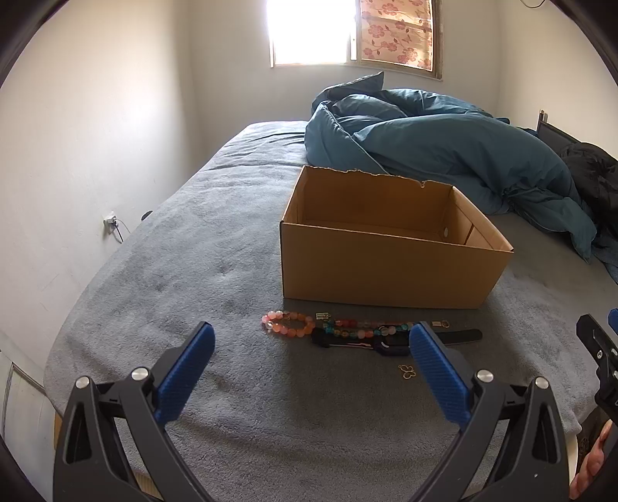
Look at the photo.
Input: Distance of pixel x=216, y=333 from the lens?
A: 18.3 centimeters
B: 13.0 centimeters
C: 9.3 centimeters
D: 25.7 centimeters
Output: D
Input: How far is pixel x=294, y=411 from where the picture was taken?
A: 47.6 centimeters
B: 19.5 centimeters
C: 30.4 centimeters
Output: B
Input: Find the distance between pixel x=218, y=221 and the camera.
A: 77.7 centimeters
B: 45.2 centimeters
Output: B
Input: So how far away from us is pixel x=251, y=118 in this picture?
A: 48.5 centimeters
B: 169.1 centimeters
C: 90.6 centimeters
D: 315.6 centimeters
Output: B
